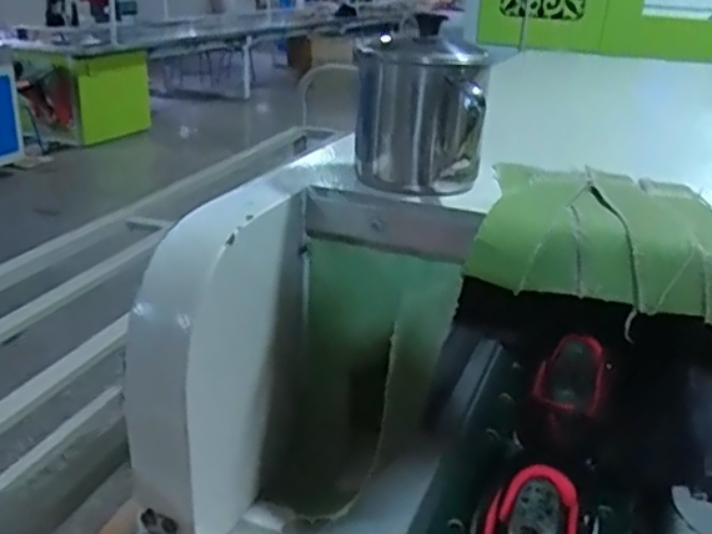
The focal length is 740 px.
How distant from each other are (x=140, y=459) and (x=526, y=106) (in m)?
1.347

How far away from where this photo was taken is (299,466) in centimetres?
52.2

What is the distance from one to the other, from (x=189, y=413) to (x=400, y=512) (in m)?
0.174

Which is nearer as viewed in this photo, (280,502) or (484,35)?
(280,502)

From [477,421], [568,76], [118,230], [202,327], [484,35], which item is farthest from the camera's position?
[484,35]

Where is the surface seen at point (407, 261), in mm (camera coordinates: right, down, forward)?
(34, -4, 482)

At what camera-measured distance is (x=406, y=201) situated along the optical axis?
0.466 metres

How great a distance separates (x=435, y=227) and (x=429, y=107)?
0.078 m

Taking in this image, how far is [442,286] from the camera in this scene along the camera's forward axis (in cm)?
46.7

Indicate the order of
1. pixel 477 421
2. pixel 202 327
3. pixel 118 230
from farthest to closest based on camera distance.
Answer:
pixel 118 230, pixel 477 421, pixel 202 327

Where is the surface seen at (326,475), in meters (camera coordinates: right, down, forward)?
(-0.020, 0.146, 0.518)

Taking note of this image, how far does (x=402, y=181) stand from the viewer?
49.5 cm

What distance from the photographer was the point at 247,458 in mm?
483

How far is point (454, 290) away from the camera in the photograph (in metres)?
0.467

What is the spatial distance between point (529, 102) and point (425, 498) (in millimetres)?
1208

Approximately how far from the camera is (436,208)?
1.537 ft

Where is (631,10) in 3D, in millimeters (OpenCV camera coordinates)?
(623, -581, 1680)

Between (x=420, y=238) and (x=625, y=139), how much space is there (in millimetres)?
1338

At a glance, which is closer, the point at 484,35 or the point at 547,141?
the point at 547,141

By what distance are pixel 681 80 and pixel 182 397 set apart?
1.513m

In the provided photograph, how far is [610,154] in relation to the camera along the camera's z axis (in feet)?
5.500

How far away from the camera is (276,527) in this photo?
484 mm

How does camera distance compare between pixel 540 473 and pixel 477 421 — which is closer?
pixel 540 473
